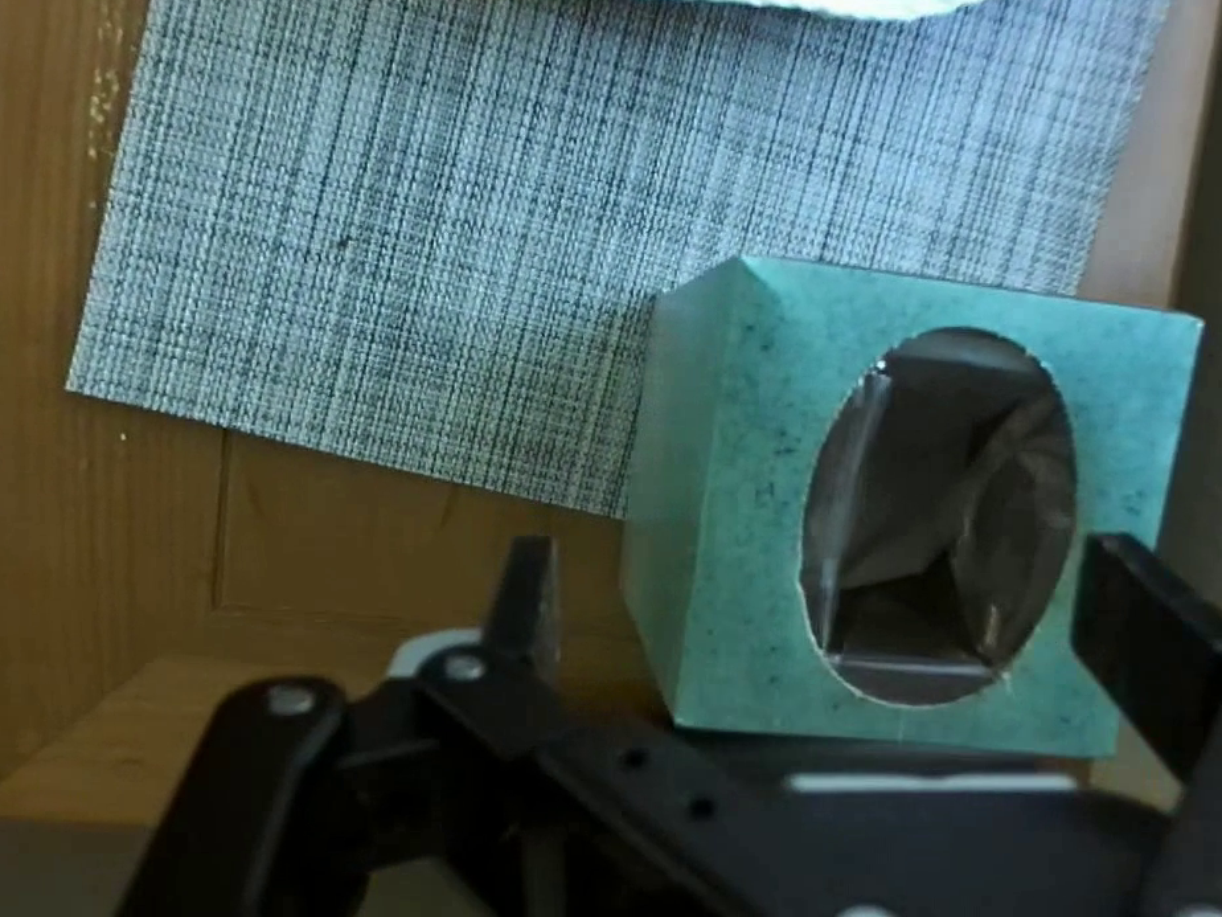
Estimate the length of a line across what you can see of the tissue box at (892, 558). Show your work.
Physical span ~ 10.5 cm
Endpoints: (868, 737), (930, 280)
Span in pixels = sqrt((930 - 868)**2 + (737 - 280)**2) = 461 px
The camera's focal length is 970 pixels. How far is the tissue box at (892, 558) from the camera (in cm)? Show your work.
Depth = focal length * physical span / span in pixels = 970 * 10.5 / 461 = 22.1 cm
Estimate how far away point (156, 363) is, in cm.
32.0
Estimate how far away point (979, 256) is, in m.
0.35
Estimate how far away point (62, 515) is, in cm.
32.5
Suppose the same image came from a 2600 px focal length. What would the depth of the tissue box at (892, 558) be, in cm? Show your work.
Depth = focal length * physical span / span in pixels = 2600 * 10.5 / 461 = 59.2 cm
